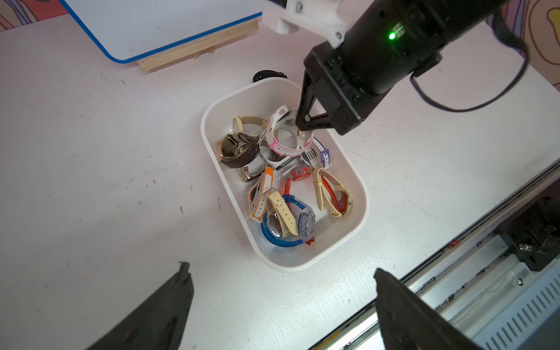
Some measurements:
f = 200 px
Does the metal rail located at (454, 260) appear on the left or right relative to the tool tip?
From what I can see, right.
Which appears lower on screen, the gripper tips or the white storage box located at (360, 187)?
The gripper tips are lower in the photo.
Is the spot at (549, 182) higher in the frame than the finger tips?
Yes.
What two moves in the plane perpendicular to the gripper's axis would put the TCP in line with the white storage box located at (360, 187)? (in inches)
The gripper should go 4.2 inches right and 1.8 inches down.
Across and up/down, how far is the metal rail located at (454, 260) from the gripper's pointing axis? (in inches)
The in-plane displacement from the gripper axis to the metal rail located at (454, 260) amounts to 10.5 inches right and 6.3 inches down.
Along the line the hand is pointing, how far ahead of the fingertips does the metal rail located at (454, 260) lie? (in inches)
It's 5.8 inches.
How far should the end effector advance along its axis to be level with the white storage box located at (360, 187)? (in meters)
Roughly 0.162 meters.
